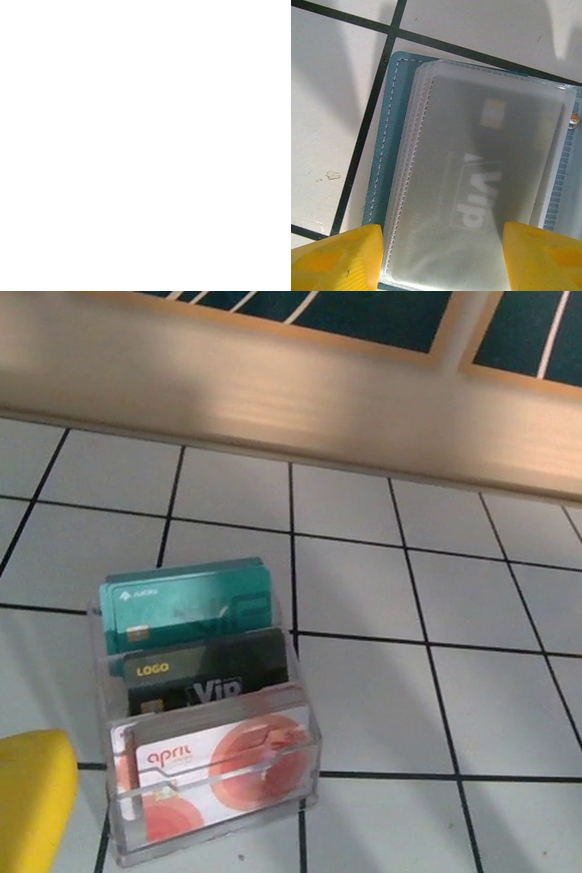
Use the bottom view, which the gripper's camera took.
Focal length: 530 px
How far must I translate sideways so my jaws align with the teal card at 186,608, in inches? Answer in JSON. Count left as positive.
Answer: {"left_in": 3.1}
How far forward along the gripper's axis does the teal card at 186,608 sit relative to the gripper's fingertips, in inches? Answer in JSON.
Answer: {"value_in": 6.9}
